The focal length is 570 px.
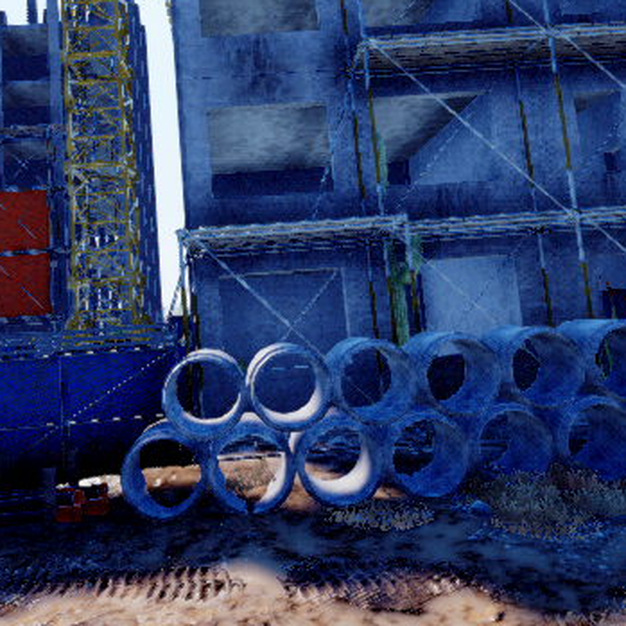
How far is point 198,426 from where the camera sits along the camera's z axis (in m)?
8.87

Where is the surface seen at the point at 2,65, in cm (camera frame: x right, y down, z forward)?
(-2312, -1845, 3861)

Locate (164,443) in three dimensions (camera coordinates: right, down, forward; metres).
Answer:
(-2.54, 2.14, 9.65)

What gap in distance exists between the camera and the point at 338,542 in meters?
7.51

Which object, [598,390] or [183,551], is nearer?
[183,551]

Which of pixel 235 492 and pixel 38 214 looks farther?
pixel 38 214

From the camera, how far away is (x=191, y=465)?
31.9ft

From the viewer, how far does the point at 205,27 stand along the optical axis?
1750 cm

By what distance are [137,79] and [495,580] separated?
46839 millimetres

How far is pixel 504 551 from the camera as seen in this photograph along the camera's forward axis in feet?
22.5

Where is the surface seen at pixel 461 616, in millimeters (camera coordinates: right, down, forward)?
(1313, 2737, 5814)

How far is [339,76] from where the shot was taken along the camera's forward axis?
13464 mm

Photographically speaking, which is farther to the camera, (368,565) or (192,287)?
(192,287)

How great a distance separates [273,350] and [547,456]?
4.24m

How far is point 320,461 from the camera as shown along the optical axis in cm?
1053

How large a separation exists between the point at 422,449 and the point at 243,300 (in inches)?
450

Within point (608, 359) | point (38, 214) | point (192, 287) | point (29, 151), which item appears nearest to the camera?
point (192, 287)

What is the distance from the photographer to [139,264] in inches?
1012

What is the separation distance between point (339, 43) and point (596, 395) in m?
9.48

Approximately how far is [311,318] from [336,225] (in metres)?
10.6

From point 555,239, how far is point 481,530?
8857 millimetres

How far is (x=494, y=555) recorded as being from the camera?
678cm

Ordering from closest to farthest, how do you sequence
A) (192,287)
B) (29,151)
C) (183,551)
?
1. (183,551)
2. (192,287)
3. (29,151)
